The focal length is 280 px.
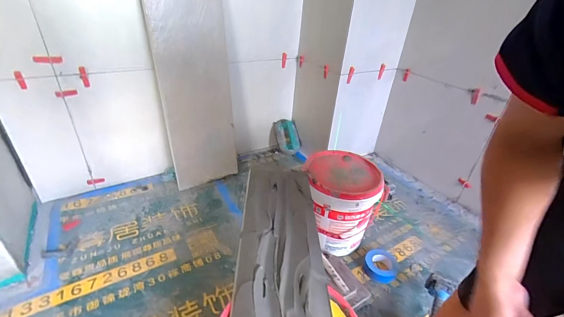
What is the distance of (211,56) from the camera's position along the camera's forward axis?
1.349m

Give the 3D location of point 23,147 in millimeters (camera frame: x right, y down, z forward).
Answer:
(-1037, -45, 1126)

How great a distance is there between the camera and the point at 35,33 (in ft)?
3.167

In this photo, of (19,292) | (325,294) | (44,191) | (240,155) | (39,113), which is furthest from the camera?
(240,155)

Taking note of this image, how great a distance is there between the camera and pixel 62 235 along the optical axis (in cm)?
112.3

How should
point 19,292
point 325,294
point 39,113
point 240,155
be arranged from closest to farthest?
point 325,294, point 19,292, point 39,113, point 240,155

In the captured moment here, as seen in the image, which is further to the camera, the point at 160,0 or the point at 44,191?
the point at 44,191

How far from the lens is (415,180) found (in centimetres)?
173.2

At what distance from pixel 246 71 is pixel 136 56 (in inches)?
21.81

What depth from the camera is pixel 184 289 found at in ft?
3.254

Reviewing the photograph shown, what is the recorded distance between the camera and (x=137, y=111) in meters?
1.287

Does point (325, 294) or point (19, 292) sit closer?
point (325, 294)

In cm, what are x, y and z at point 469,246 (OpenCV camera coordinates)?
(83.5, 39.0, 125.2)

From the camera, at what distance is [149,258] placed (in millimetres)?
1081

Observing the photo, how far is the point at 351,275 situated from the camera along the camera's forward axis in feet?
3.498

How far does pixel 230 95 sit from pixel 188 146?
0.362m

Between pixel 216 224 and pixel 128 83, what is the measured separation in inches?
28.28

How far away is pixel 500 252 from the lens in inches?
16.55

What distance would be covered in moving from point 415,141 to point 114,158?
5.369 feet

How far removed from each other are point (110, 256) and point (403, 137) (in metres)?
1.613

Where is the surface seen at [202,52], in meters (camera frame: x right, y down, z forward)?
(-0.367, -0.491, 1.301)

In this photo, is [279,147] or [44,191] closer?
[44,191]

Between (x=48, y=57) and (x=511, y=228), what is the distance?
141.1cm
